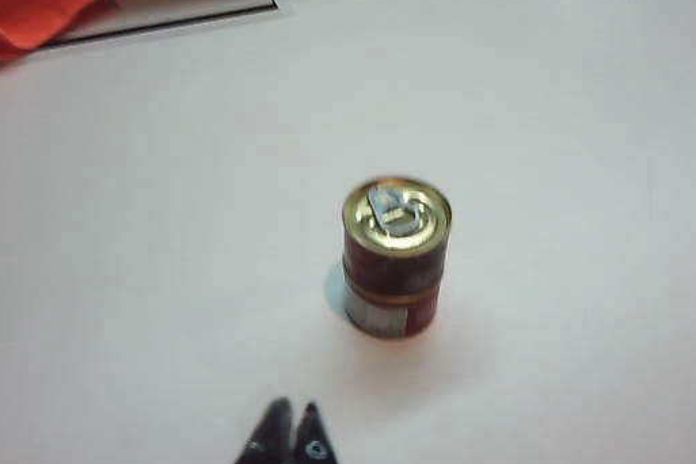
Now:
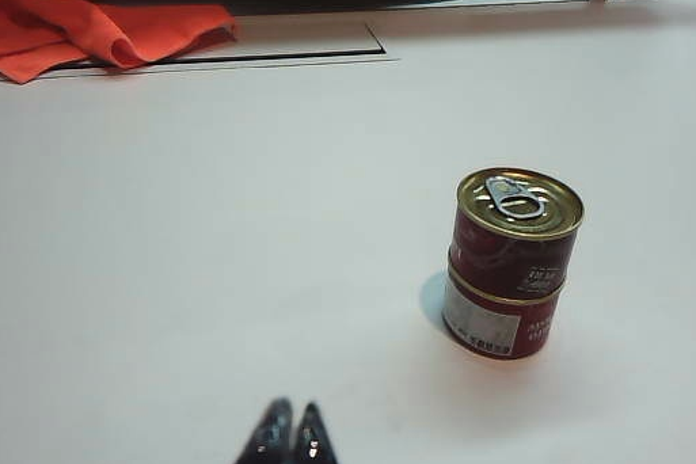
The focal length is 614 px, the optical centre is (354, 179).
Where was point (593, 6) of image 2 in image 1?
out of view
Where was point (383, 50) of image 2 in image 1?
[274, 5]
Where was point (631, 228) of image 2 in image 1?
[511, 186]
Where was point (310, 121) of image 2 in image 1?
[207, 102]
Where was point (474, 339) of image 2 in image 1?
[371, 328]
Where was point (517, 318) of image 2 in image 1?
[405, 311]
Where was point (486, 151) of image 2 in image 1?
[381, 117]
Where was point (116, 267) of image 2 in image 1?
[32, 300]
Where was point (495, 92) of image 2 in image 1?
[389, 45]
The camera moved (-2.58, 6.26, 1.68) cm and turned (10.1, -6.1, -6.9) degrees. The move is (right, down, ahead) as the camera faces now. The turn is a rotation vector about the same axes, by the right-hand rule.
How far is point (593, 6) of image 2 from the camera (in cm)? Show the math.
Same point in image 1: out of view, so can't triangulate
Depth ≈ 77.0 cm
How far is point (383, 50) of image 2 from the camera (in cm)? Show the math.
Same point in image 1: (274, 5)
Lens distortion: small
Without the rotation = (274, 5) rotated by (-10.1, 6.1, 6.9) degrees = (356, 114)
Shift in y = 114 - 50 = 64 px
Pixels from centre = 114 - 179 = -65 px
Depth = (focal length × move down - pixels from centre × move ahead) / shift = (614 × 6.26 - (-65) × 1.68) / 64 = (3843.64 - (-109.2)) / 64 = 3952.84 / 64 = 61.8 cm
